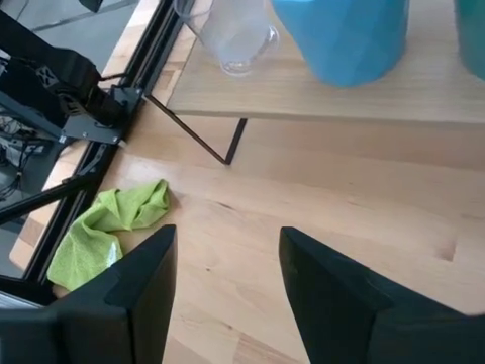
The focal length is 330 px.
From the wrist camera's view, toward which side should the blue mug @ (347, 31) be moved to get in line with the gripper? left
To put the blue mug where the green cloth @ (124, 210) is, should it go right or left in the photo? left
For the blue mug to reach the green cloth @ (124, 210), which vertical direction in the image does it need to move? down
